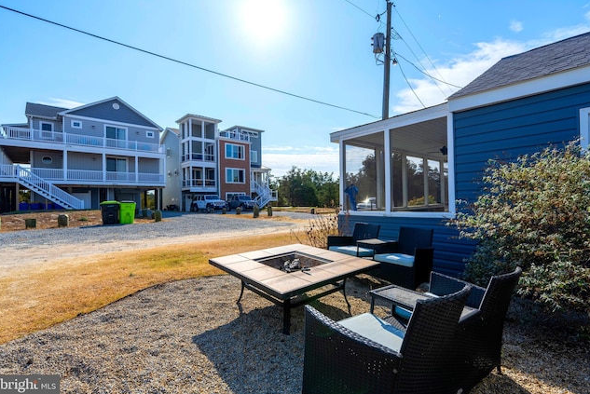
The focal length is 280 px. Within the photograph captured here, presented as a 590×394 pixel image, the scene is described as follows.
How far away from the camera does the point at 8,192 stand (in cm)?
1929

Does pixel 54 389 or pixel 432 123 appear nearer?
pixel 54 389

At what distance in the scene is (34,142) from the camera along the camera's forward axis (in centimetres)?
1774

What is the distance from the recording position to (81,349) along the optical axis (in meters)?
2.44

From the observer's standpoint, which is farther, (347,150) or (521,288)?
(347,150)

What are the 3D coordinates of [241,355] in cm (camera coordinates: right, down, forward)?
(-45, 136, 242)

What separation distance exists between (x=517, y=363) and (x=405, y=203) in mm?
5678

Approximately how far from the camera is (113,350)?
243cm

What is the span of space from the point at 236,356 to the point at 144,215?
18001 millimetres

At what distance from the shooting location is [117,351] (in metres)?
2.42

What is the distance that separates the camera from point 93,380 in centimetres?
205

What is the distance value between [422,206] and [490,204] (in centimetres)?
464

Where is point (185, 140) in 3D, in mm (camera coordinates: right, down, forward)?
(-10093, -5229, 25937)

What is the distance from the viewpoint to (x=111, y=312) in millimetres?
3196

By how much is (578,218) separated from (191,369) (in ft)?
11.5

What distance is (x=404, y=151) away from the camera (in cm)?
778

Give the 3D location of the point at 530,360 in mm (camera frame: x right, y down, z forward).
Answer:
(1938, 1347, 2333)

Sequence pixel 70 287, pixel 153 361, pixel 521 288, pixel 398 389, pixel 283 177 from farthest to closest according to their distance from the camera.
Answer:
pixel 283 177, pixel 70 287, pixel 521 288, pixel 153 361, pixel 398 389

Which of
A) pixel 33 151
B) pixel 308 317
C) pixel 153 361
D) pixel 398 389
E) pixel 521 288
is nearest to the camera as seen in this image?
pixel 398 389

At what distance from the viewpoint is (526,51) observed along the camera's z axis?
5712 millimetres

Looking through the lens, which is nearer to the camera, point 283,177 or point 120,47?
point 120,47

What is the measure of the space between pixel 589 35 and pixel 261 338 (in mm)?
7238

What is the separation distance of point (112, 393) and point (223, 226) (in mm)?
11367
